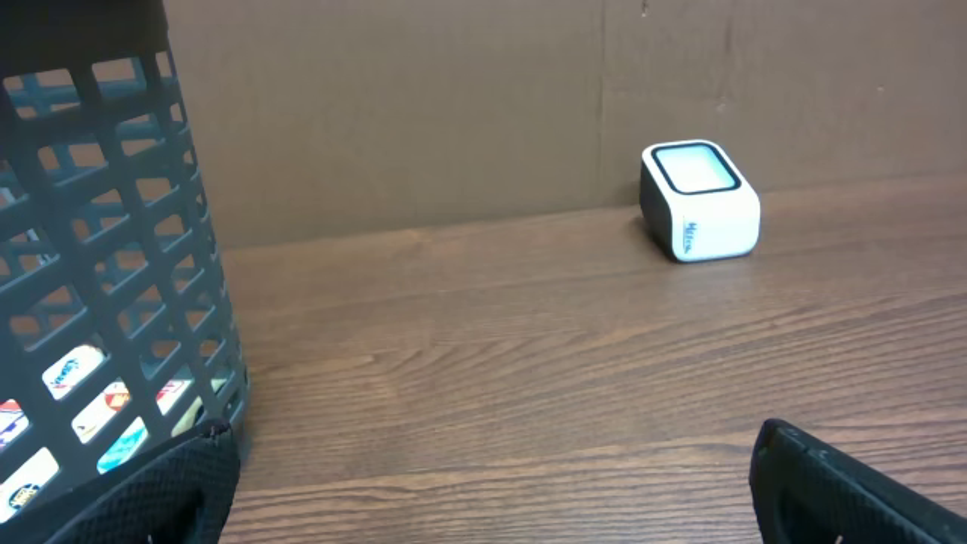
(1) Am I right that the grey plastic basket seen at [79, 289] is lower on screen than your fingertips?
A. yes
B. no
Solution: B. no
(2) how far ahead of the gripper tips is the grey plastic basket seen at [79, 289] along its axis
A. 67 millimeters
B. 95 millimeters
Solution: B. 95 millimeters
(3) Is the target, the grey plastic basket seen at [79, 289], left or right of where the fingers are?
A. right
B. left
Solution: B. left
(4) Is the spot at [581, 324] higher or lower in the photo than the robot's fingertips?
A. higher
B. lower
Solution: A. higher
